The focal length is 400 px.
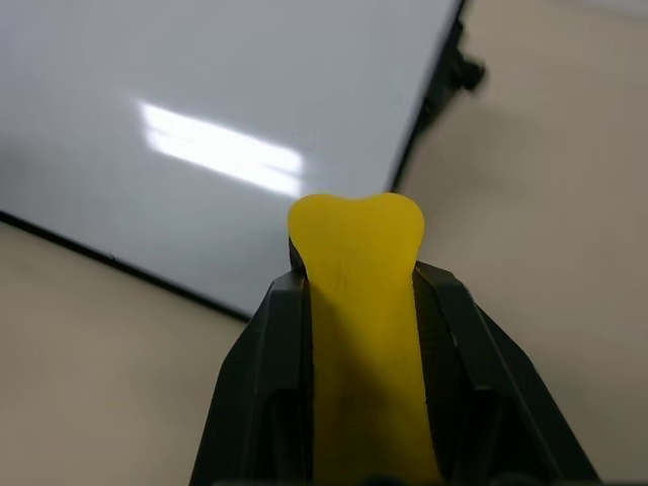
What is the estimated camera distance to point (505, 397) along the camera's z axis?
0.062 metres

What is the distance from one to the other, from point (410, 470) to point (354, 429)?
0.013 m

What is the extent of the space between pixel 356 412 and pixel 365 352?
12 millimetres

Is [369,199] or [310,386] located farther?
[369,199]

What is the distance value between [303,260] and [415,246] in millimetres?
28

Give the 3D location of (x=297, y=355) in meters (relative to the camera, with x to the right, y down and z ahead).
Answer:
(-0.004, 0.018, 0.065)

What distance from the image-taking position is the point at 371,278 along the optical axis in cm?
9.2

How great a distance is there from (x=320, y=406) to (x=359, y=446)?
0.034ft

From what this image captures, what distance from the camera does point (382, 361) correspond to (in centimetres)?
8.3

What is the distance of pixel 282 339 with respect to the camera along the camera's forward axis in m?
0.069

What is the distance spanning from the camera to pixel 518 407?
6.1 cm

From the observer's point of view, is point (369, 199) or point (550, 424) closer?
point (550, 424)

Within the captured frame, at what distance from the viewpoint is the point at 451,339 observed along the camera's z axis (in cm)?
6.9

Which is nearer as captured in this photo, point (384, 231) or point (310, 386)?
point (310, 386)

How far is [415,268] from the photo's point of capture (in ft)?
0.307

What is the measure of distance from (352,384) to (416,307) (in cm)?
2.2

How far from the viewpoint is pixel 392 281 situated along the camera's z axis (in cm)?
9.2

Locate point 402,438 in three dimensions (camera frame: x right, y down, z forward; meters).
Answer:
(0.016, 0.038, 0.077)

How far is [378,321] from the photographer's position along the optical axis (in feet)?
0.285

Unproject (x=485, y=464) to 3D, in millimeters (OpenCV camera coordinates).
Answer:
(27, 36, 65)
